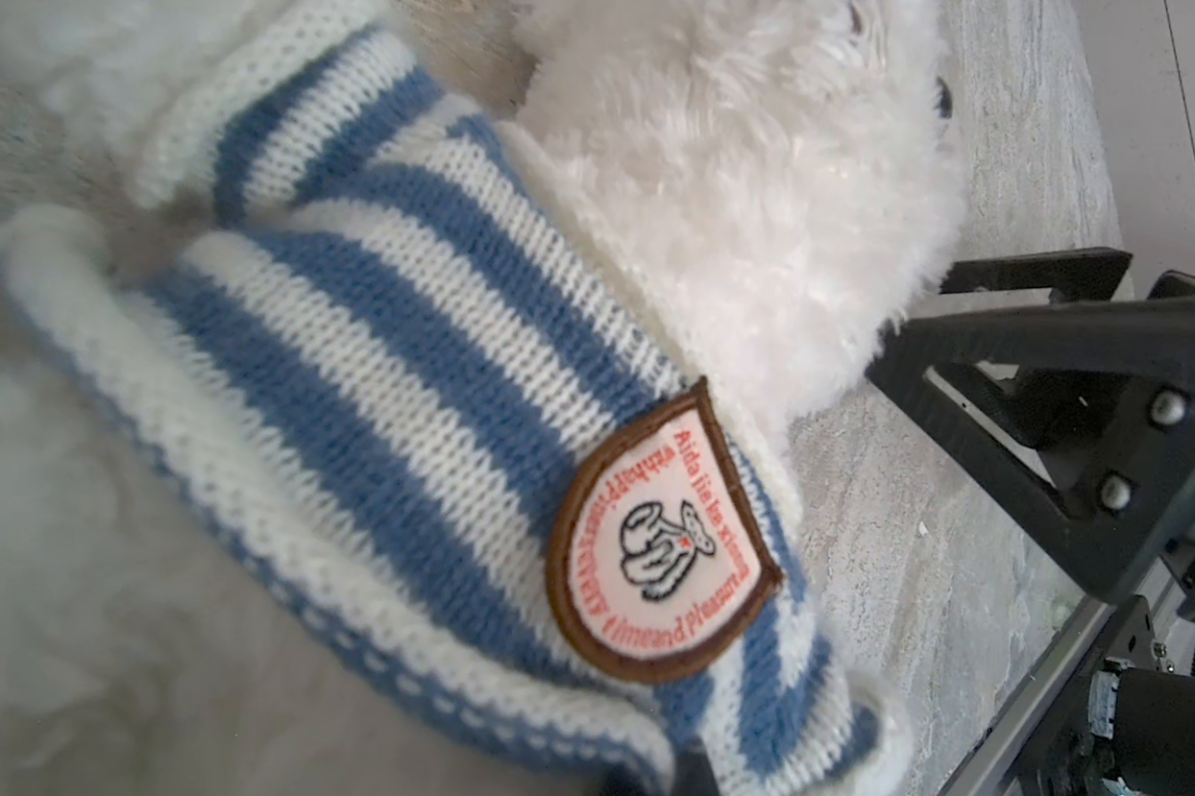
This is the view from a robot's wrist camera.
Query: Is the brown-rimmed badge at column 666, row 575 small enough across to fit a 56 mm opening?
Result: yes
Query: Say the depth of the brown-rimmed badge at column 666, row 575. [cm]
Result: I'd estimate 8.9 cm.
